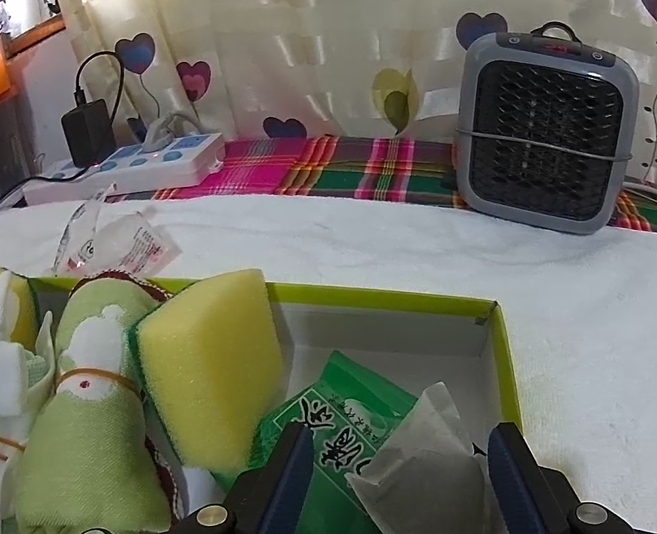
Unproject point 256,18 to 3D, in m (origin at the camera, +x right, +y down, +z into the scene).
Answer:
(-0.076, -0.238, 0.352)

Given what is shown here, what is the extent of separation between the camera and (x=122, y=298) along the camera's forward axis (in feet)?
0.51

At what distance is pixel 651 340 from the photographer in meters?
0.17

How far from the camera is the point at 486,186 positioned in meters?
0.27

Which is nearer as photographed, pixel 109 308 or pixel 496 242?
pixel 109 308

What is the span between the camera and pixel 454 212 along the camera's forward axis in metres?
0.29

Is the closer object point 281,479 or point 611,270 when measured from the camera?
point 281,479

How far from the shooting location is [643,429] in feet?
0.43

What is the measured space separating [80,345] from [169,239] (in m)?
0.13

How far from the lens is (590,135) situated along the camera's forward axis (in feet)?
0.71

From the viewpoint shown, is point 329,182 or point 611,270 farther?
point 329,182

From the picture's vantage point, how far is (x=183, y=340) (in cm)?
10.7

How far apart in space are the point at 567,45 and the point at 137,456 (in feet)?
1.00

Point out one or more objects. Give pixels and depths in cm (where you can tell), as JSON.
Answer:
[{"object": "grey mesh sachet", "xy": [435, 498]}, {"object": "sponges", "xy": [208, 360], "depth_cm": 10.9}, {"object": "green packet", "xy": [331, 526], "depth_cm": 11.1}, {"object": "shallow green-rimmed box", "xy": [497, 360], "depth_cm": 14.0}, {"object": "white towel", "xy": [641, 347], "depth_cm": 16.6}]

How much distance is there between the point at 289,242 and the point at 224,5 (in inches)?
10.33

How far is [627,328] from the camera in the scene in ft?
0.58

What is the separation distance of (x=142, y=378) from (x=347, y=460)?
0.227 ft

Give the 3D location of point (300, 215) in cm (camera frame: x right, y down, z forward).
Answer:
(-2.0, -3.7, 29.7)
